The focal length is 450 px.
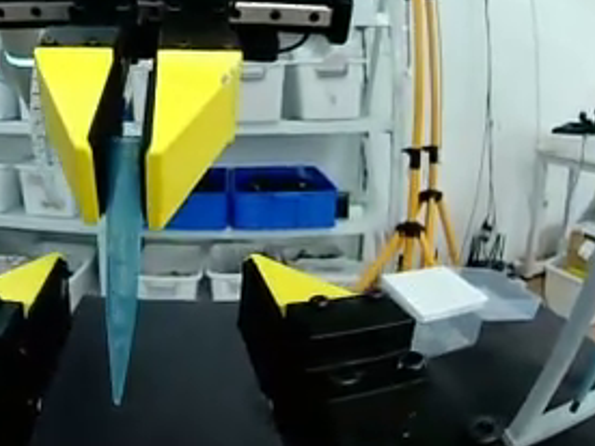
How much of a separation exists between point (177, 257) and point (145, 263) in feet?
0.520

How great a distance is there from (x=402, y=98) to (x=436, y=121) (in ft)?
1.008

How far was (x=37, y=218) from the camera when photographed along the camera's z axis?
1704 mm

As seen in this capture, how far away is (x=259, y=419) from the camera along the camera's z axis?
43.7 cm

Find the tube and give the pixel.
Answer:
(121, 283)

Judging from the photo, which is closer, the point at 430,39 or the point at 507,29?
the point at 430,39

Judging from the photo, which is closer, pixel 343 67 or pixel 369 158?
pixel 343 67

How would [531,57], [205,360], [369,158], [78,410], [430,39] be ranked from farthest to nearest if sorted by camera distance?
[531,57] → [369,158] → [430,39] → [205,360] → [78,410]

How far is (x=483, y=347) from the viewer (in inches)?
21.49

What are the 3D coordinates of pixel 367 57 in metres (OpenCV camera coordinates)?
(0.357, -0.751, 2.046)

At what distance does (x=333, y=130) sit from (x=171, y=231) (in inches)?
29.15

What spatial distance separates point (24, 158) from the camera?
6.547 feet

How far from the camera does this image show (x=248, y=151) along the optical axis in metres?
2.273

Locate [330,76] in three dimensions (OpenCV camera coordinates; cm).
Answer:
(13.9, -54.1, 166.7)

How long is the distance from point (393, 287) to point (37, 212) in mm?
1672

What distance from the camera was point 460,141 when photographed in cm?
246.4

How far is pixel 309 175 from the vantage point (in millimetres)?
2156

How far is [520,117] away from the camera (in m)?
2.542
